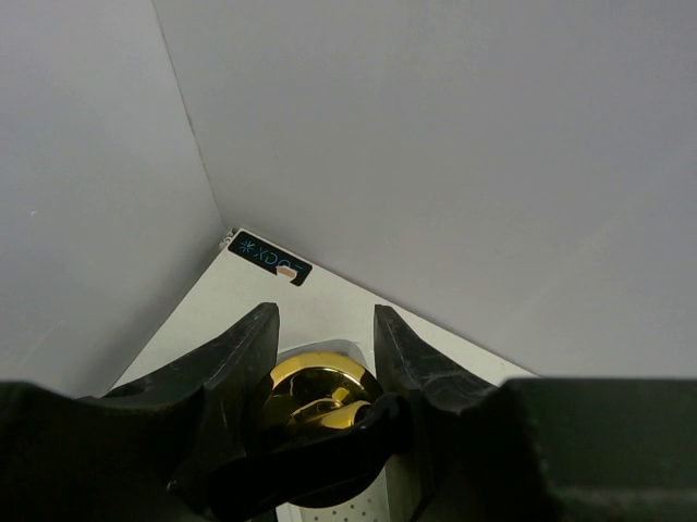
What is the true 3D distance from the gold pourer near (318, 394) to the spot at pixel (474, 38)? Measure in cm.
23 cm.

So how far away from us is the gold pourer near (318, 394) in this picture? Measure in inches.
4 in.

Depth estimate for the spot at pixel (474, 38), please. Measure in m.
0.24 m.

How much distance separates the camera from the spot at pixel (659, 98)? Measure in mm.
219 mm.

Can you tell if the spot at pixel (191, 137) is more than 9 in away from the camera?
Yes.

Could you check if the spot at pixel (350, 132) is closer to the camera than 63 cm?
Yes.

